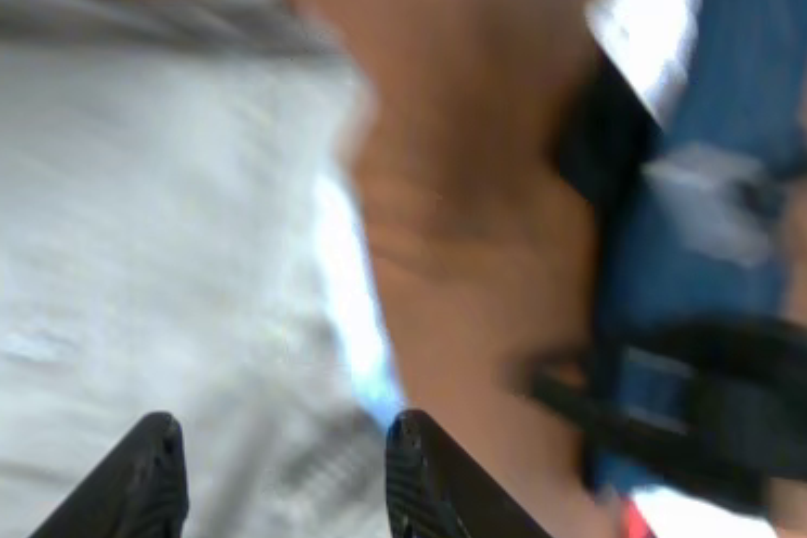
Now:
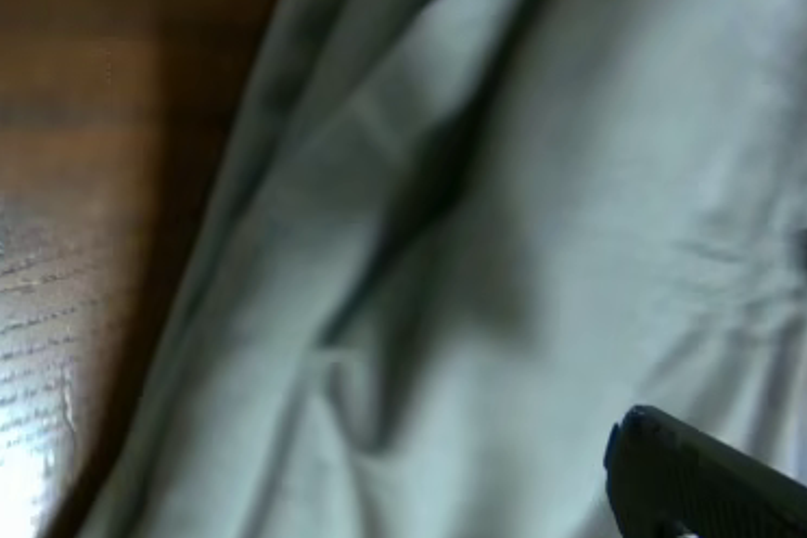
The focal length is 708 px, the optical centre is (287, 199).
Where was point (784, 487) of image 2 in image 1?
on the gripper
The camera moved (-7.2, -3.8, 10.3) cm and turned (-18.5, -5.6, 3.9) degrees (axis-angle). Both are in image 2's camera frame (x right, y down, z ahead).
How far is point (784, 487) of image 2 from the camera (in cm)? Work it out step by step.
Same point in image 1: it moves with the camera, so can't triangulate
Depth by eye ≈ 7.2 cm
